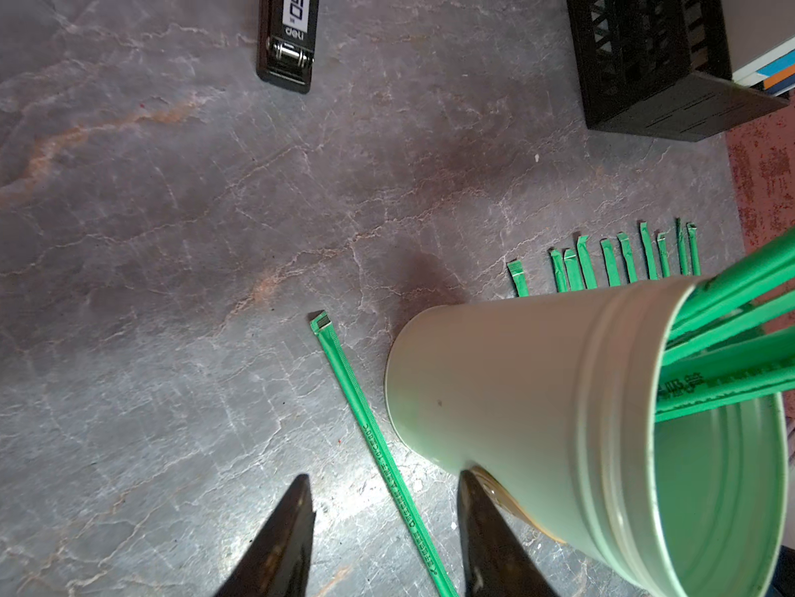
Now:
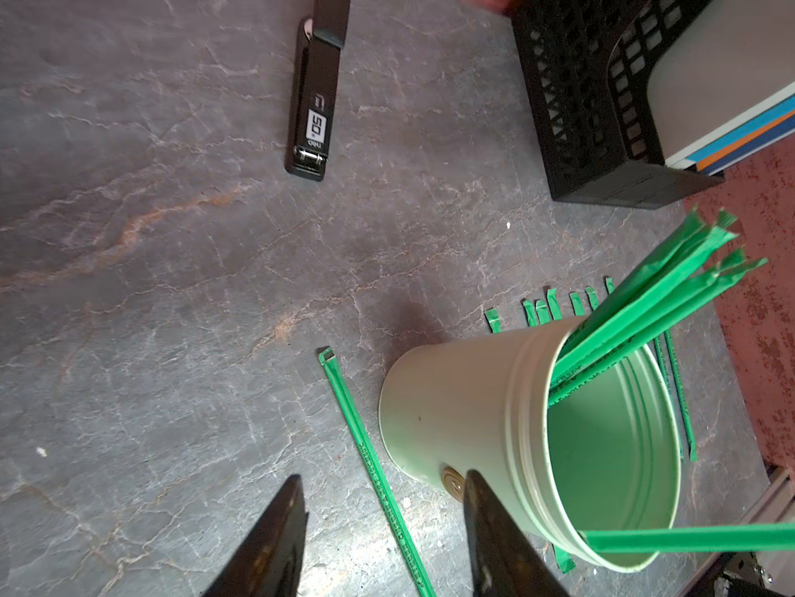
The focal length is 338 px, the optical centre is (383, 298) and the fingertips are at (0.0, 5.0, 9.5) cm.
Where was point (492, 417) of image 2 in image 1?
[555, 420]
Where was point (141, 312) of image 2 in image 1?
[68, 273]
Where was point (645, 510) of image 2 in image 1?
[735, 522]
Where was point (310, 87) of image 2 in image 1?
out of view
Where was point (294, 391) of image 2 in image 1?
[282, 367]
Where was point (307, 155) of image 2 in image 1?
[286, 52]
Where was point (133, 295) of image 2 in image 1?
[53, 249]
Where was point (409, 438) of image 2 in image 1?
[424, 423]
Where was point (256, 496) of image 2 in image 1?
[241, 493]
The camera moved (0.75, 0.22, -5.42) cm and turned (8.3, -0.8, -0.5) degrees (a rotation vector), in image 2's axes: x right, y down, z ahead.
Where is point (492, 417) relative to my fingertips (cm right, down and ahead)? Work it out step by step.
Match in image 1: (555, 420)
Lens distortion: small
Corrected for the turn = (555, 420) rotated by (-8.3, 0.8, 0.5) degrees = (571, 482)
Parallax in x = 571 - 492 = 79 px
Pixels from centre = 571 - 383 = 188 px
Depth = (focal length · move right - pixels from centre · move ahead) / parallax = (338 · 0.75 - 188 · (-5.42)) / 79 = (253.5 - (-1018.96)) / 79 = 1272.46 / 79 = 16.1 cm
Right of the camera ≈ 5.2 cm
Down from the camera ≈ 5.3 cm
From the fingertips = (right, down, depth) - fingertips = (5.2, 5.3, 16.1) - (0.0, 5.0, 9.5) = (5.2, 0.3, 6.6) cm
If I closed now, would that point be between the fingertips? no
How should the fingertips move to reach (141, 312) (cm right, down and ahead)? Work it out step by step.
Match in image 1: (68, 273)
Lens distortion: small
Corrected for the turn = (68, 273) rotated by (-8.3, 0.8, 0.5) degrees = (77, 319)
Parallax in x = 77 - 141 = -64 px
Pixels from centre = 77 - 383 = -306 px
Depth = (focal length · move right - pixels from centre · move ahead) / parallax = (338 · 0.75 - (-306) · (-5.42)) / (-64) = (253.5 - 1658.52) / (-64) = -1405.02 / (-64) = 22.0 cm
Right of the camera = (x - centre x) · depth / focal length = (141 - 383) · 22.0 / 338 = -15.8 cm
Down from the camera = (y - centre y) · depth / focal length = (312 - 298) · 22.0 / 338 = 0.9 cm
From the fingertips = (right, down, depth) - fingertips = (-15.8, 0.9, 22.0) - (0.0, 5.0, 9.5) = (-15.8, -4.1, 12.5) cm
If I closed now, would that point be between the fingertips? no
